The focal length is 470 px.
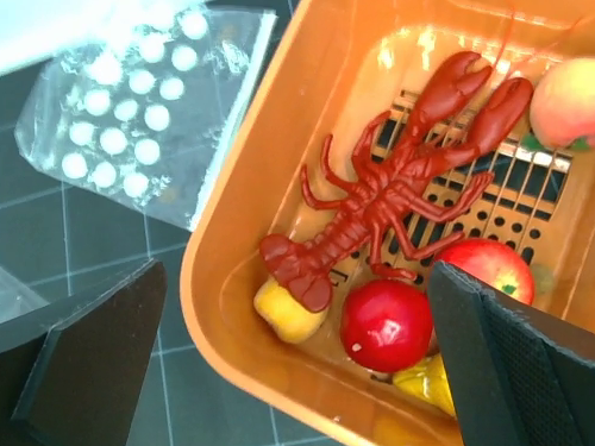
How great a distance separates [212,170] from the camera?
51.6cm

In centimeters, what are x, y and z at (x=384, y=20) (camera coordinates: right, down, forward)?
(8.7, -20.1, 45.5)

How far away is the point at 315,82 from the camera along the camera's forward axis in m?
0.400

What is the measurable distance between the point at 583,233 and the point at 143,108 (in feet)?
1.555

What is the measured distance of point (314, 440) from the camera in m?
0.441

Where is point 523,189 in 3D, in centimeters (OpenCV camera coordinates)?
(20.5, -3.0, 41.8)

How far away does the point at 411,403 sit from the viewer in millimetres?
384

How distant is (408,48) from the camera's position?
1.546 ft

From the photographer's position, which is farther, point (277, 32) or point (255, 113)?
point (277, 32)

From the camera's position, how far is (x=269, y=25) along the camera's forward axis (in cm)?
53.4

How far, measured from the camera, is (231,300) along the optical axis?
0.377 metres

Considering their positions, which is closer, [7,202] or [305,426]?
[305,426]

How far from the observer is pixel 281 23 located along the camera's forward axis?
0.542 metres

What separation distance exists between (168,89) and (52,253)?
9.31 inches

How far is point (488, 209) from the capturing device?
16.67 inches

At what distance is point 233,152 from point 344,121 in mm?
169

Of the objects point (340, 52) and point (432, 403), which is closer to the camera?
point (432, 403)

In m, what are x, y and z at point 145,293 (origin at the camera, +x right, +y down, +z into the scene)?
(-0.043, 0.020, 0.133)

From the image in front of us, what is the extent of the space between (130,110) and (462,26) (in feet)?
1.236

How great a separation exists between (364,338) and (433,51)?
29.6 cm

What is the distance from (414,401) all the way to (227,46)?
425mm

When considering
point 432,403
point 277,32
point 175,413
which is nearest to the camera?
point 432,403

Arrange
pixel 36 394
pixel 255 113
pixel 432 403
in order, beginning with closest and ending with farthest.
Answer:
pixel 36 394 < pixel 255 113 < pixel 432 403
